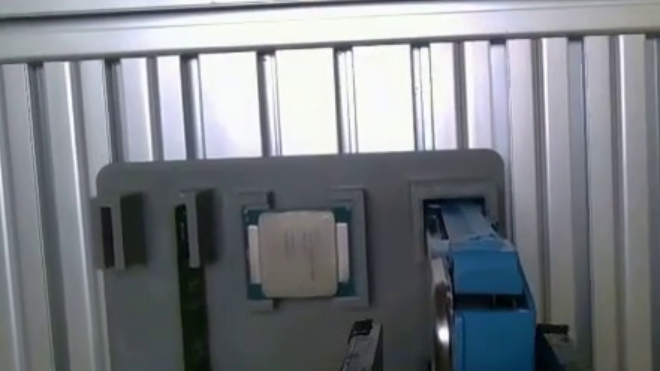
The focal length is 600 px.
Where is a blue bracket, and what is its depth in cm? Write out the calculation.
Pixel: (494, 310)
Opposite edges: (454, 311), (531, 299)
Span in pixels = √((531 - 454)² + (311 - 299)²) = 78 px
Real span ≈ 2.1 cm
Depth = focal length · real span / span in pixels = 600 · 2.1 / 78 = 16.2 cm
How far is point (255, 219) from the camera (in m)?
0.29
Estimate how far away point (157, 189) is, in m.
0.29
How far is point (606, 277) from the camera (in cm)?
30.8
